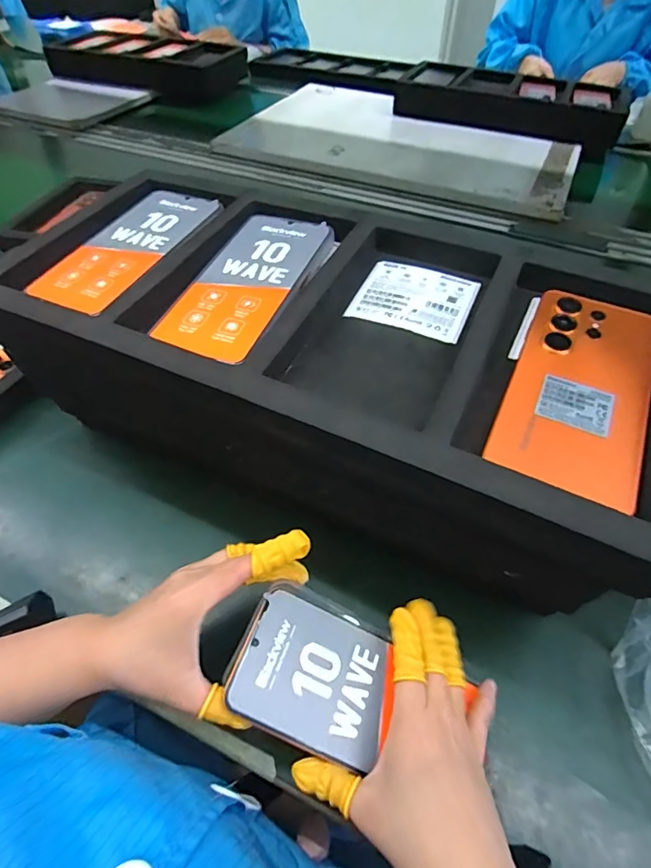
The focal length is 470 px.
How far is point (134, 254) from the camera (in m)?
0.387
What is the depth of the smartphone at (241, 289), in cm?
35.7
